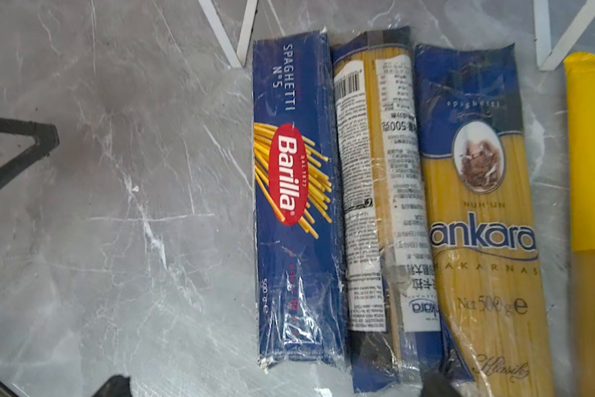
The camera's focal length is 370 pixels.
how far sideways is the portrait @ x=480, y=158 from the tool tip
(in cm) Right: 15.4 centimetres
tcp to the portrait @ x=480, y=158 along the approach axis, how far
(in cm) About 19.4 centimetres
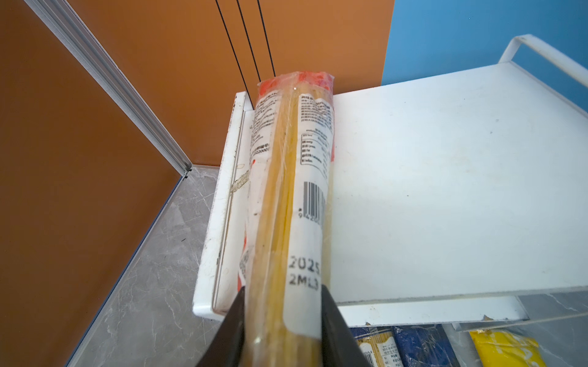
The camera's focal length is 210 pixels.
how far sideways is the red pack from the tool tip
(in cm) Right: 0.5 centimetres
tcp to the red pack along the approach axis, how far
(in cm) About 4.2 centimetres
